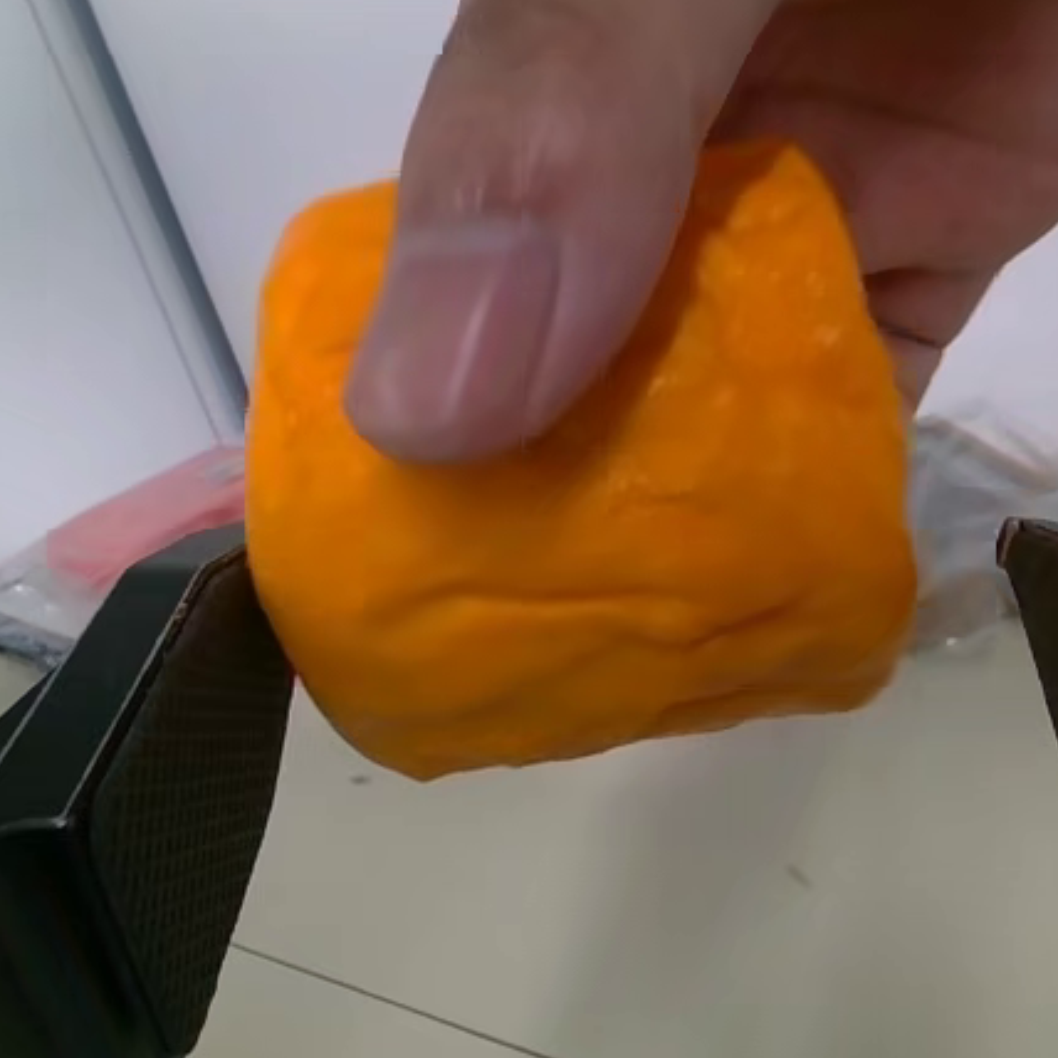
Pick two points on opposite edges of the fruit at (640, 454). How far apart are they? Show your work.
Actual span ≈ 5.7 cm
Endpoints: (246, 498), (905, 425)
Span in pixels = √((905 − 246)² + (498 − 425)²) = 663 px
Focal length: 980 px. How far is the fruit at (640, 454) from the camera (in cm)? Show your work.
Distance = focal length × actual span / span in pixels = 980 × 5.7 / 663 = 8.4 cm
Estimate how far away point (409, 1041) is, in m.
0.32
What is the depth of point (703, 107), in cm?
7.1
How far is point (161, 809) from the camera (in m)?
0.07
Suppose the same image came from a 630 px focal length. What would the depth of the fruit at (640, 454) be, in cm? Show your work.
Distance = focal length × actual span / span in pixels = 630 × 5.7 / 663 = 5.4 cm
